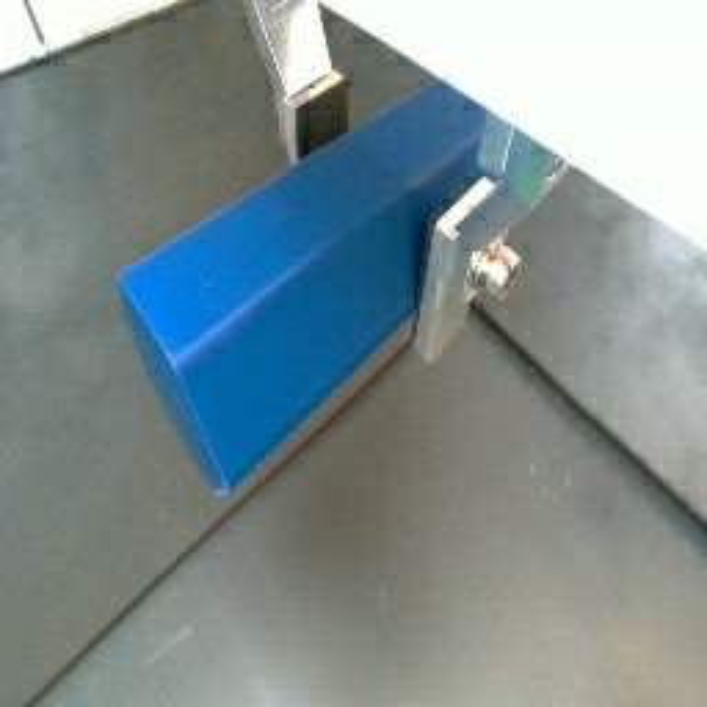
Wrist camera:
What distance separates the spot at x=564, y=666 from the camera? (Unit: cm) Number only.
24

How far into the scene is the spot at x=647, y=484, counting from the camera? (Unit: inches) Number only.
11

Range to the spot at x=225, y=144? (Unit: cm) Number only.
26

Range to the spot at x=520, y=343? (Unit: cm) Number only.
33

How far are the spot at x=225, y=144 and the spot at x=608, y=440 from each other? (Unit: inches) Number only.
12

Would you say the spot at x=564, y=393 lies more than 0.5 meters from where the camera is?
no

